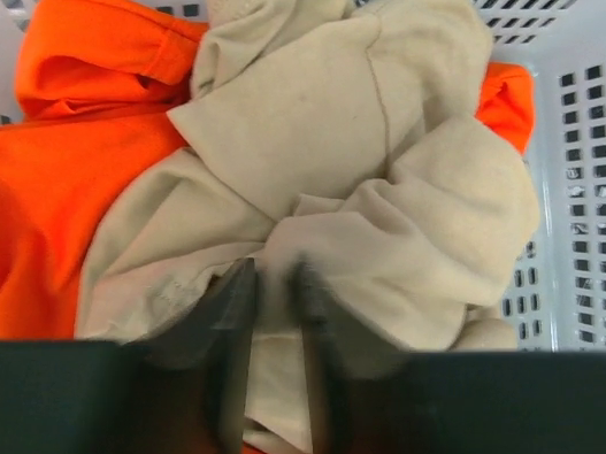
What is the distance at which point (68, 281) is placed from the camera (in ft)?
0.58

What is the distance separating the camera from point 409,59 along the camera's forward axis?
0.597ft

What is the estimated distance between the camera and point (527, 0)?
21.0 centimetres

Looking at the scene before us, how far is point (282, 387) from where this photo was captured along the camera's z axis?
15.0 centimetres

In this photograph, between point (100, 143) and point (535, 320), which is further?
point (535, 320)

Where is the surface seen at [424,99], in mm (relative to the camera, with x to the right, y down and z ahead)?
(51, -54, 190)

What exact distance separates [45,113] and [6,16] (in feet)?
0.12

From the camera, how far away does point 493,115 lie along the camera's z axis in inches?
9.43

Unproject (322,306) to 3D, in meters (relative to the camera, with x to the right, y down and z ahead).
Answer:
(0.004, 0.018, 0.103)

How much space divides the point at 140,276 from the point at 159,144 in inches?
2.11

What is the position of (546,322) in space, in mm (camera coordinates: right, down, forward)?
(144, 56, 271)

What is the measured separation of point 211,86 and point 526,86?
16.9cm

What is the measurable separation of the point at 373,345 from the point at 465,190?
4.29 inches

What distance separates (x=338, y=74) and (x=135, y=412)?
14.9 centimetres

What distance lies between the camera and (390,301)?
153mm

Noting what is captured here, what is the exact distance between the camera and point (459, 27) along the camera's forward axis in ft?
0.61

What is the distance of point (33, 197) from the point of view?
0.529 ft

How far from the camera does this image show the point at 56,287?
0.570 ft

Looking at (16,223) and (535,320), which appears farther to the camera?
(535,320)

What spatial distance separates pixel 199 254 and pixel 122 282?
30 mm

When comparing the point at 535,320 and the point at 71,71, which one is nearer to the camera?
the point at 71,71
